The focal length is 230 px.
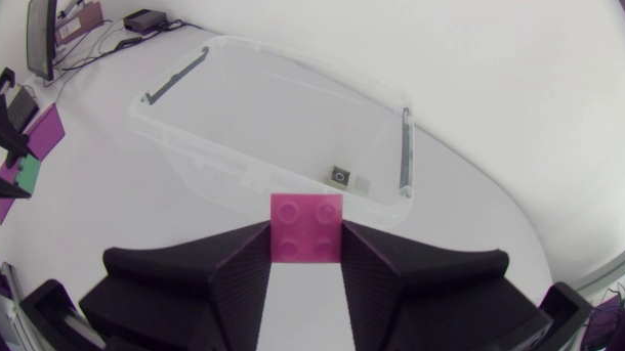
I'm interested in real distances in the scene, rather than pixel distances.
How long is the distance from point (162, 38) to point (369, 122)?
2.498 feet

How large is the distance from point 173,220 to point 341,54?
490 mm

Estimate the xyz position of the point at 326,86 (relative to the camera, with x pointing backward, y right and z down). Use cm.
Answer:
(-29.1, 1.8, -11.7)

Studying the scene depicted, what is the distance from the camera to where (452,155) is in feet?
1.60

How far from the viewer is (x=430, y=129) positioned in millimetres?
507

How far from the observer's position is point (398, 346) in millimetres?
41

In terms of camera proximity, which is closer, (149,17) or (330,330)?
(330,330)

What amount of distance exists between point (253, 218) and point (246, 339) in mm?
269

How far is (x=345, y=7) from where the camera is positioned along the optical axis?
0.40m

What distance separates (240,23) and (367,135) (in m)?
0.54

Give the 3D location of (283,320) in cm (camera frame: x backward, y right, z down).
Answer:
(-25.5, -3.6, 18.6)

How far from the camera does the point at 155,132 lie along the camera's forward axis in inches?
6.72

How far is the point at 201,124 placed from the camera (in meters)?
0.32

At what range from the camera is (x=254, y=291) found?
73mm

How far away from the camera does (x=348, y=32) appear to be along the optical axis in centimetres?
44.4

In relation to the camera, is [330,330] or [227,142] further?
[227,142]

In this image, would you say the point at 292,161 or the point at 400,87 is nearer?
the point at 292,161
